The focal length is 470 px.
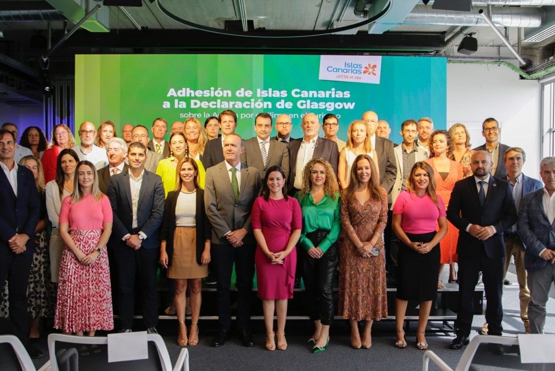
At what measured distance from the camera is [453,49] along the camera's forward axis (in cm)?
1008

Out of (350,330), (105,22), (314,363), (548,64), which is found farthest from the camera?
(548,64)

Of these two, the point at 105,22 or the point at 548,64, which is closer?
the point at 105,22

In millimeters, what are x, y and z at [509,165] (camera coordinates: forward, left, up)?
(4880, -2393, 207)

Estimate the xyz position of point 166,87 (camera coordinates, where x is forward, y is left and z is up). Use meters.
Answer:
(7.29, 1.71, 1.50)

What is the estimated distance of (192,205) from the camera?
4.28 meters

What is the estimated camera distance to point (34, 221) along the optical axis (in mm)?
3941

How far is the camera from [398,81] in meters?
7.33

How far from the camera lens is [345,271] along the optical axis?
14.0 feet

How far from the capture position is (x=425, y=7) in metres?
7.26

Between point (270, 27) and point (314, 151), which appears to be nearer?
point (314, 151)

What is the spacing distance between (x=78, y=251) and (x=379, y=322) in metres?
3.10

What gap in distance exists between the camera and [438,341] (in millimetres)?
4476

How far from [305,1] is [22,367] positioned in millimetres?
6892

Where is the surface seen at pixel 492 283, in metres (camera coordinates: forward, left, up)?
(4.16, -1.90, -0.87)

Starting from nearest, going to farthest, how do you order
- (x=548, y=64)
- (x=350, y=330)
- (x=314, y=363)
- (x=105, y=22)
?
(x=314, y=363) → (x=350, y=330) → (x=105, y=22) → (x=548, y=64)

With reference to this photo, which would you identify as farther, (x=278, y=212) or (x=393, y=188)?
(x=393, y=188)

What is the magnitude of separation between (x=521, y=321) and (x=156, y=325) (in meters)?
3.85

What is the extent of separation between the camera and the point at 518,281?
5.00 m

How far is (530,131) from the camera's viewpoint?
9.95m

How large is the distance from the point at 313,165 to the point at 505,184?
1.72m

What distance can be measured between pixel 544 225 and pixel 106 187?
403 cm

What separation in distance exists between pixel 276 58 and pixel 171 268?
416 cm
